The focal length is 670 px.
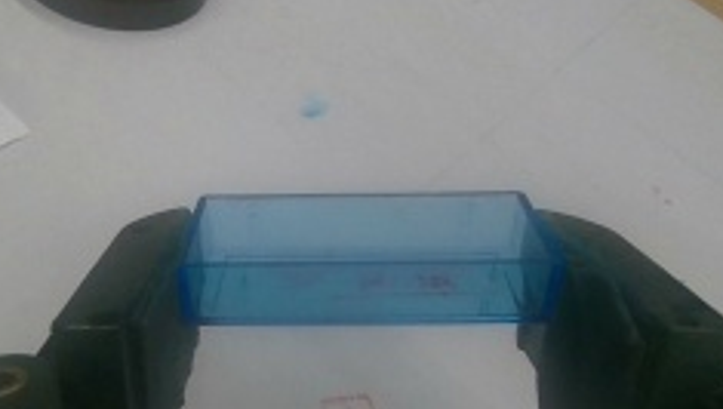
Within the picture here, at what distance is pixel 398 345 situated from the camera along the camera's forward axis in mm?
177

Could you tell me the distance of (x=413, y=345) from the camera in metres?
0.179

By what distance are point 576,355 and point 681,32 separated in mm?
325

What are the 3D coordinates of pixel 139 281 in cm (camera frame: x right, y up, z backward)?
(-2.7, -0.9, -8.0)

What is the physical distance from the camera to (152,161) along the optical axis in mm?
189

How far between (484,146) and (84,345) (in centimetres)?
19.5

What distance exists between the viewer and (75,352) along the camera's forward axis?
70 mm

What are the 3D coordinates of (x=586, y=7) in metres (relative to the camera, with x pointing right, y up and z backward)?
(0.110, 0.097, -0.346)

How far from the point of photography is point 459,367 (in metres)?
0.179

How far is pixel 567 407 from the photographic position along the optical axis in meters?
0.091

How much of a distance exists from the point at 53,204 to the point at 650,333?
0.145 meters

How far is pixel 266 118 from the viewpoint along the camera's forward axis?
216 millimetres

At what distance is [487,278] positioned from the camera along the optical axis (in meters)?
0.091

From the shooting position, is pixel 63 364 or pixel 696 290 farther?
pixel 696 290

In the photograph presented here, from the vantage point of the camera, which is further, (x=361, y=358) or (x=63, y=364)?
(x=361, y=358)

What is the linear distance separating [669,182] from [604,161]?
28 mm

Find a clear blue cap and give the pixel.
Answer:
(364, 256)

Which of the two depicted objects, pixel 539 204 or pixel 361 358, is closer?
pixel 361 358
